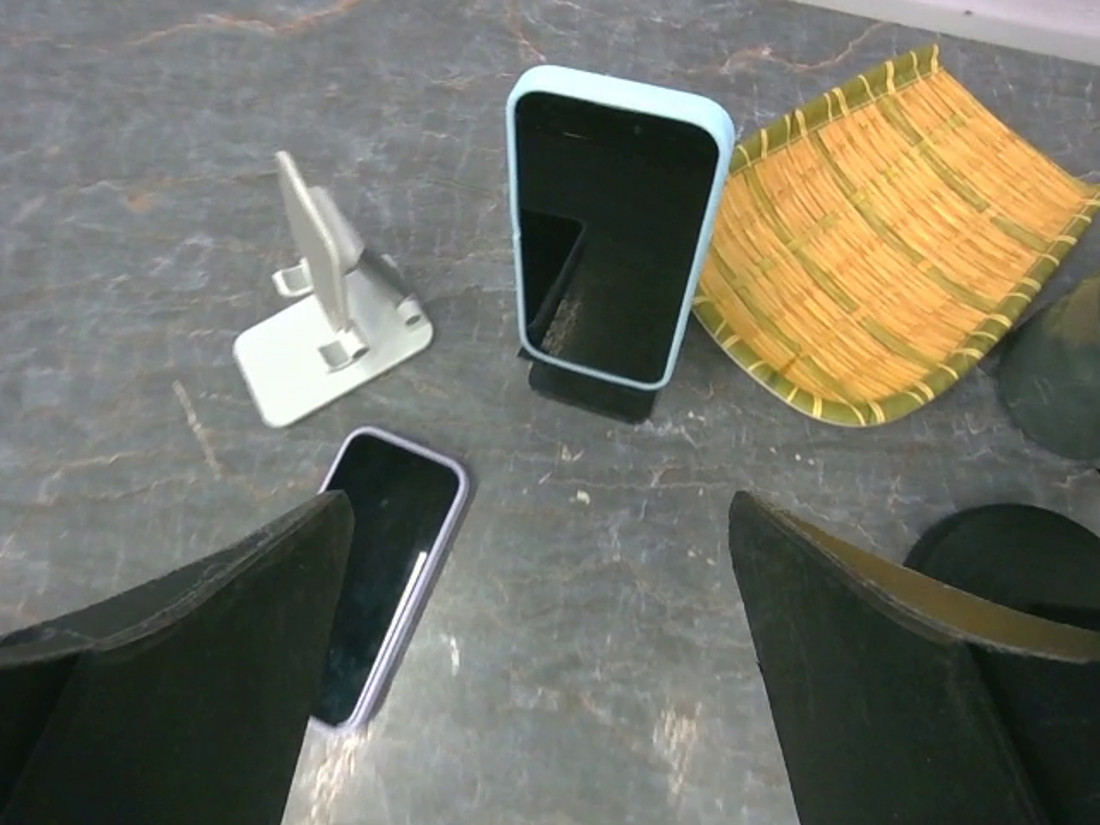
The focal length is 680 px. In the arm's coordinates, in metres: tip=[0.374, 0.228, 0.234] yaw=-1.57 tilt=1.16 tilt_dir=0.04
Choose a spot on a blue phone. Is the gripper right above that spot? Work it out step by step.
Blue phone: pixel (616, 224)
Going straight down, the gripper lands at: (582, 572)
Error right in the picture: about 0.021 m
Error up in the picture: about 0.114 m
Picture right, in the arm's axes = (cos(yaw), sin(yaw)) = (cos(-1.57), sin(-1.57)) = (0.001, -1.000)
Picture up, in the arm's axes = (-sin(yaw), cos(yaw)) = (1.000, 0.001)
Move = error right * picture right + error up * picture up = 0.021 * (0.001, -1.000) + 0.114 * (1.000, 0.001) = (0.114, -0.021) m
Goal = tip + move = (0.374, 0.228) + (0.114, -0.021) = (0.488, 0.207) m
Length of the move = sqrt(0.114^2 + (-0.021)^2) = 0.116 m
Lined up (within 0.02 m)? 0.116 >= 0.02, so no
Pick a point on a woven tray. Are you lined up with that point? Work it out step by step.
Woven tray: pixel (877, 241)
Going straight down, the gripper lands at: (582, 572)
Error right in the picture: about 0.171 m
Error up in the picture: about 0.177 m
Picture right, in the arm's axes = (cos(yaw), sin(yaw)) = (cos(-1.57), sin(-1.57)) = (0.001, -1.000)
Picture up, in the arm's axes = (-sin(yaw), cos(yaw)) = (1.000, 0.001)
Move = error right * picture right + error up * picture up = 0.171 * (0.001, -1.000) + 0.177 * (1.000, 0.001) = (0.177, -0.171) m
Goal = tip + move = (0.374, 0.228) + (0.177, -0.171) = (0.551, 0.057) m
Length of the move = sqrt(0.177^2 + (-0.171)^2) = 0.246 m
Lined up (within 0.02 m)? 0.246 >= 0.02, so no
